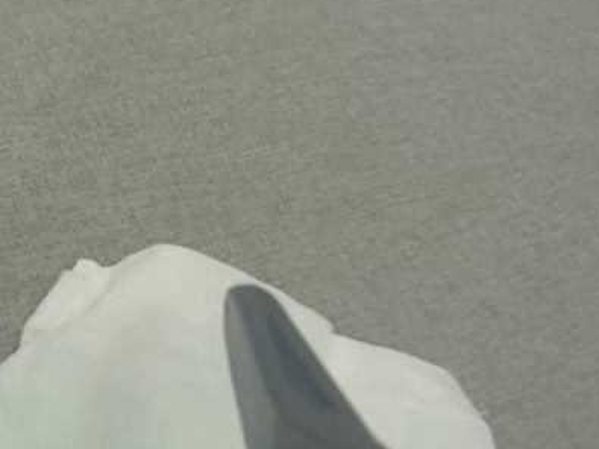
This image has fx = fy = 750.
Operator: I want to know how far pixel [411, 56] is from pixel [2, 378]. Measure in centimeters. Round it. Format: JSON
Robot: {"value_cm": 19}
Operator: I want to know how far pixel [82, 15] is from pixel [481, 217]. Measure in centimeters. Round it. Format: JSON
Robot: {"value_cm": 15}
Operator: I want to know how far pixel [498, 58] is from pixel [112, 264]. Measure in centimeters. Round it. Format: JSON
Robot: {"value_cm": 18}
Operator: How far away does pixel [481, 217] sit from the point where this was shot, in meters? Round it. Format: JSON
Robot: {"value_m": 0.26}
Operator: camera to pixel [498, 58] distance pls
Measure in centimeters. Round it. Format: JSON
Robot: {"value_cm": 31}
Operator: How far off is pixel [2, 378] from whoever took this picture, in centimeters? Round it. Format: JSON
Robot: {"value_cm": 17}
